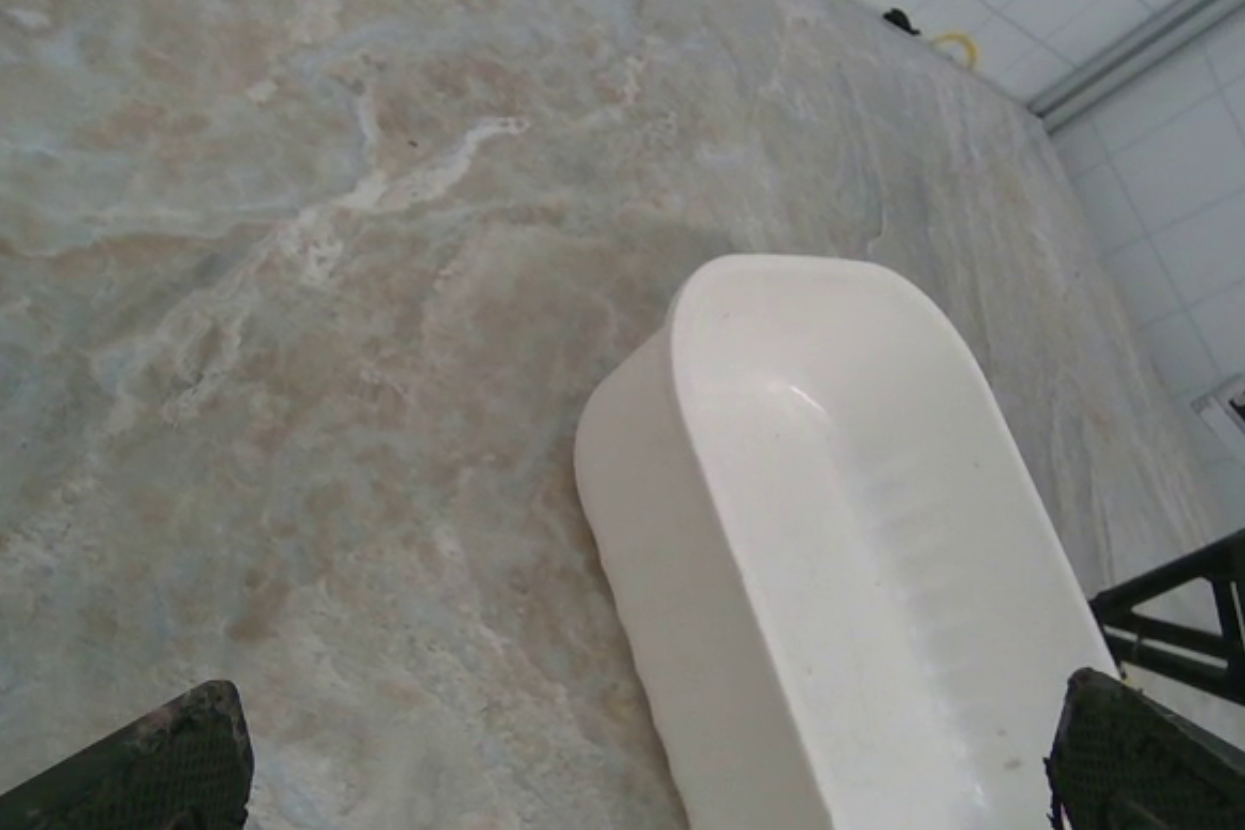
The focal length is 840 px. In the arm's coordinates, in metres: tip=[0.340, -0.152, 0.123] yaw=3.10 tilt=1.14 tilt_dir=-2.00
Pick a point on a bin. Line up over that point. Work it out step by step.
Bin: pixel (880, 585)
Going straight down, the gripper lands at: (297, 811)
Error right in the picture ≈ 0.204 m
Error up in the picture ≈ 0.093 m
Picture right, in the arm's axes = (cos(yaw), sin(yaw)) = (cos(3.10), sin(3.10)) = (-0.999, 0.042)
Picture up, in the arm's axes = (-sin(yaw), cos(yaw)) = (-0.042, -0.999)
Move = error right · picture right + error up · picture up = 0.204 · (-0.999, 0.042) + 0.093 · (-0.042, -0.999) = (-0.208, -0.084) m
Goal = tip + move = (0.340, -0.152) + (-0.208, -0.084) = (0.132, -0.236) m
Length of the move = √((-0.208)² + (-0.084)²) = 0.224 m
Lined up before moving (within 0.02 m)? 0.224 ≥ 0.02, so no
